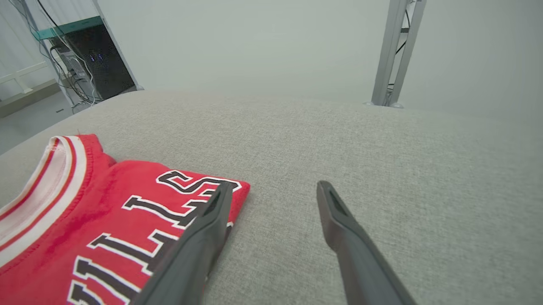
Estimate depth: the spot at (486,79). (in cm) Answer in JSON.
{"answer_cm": 44.4}
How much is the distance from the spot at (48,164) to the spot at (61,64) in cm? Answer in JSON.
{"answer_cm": 172.3}
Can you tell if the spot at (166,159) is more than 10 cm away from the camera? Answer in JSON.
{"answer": true}
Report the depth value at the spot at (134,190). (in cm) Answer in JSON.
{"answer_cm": 16.6}
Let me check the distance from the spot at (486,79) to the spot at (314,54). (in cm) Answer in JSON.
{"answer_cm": 39.6}
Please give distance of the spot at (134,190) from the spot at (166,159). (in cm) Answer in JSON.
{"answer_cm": 8.6}
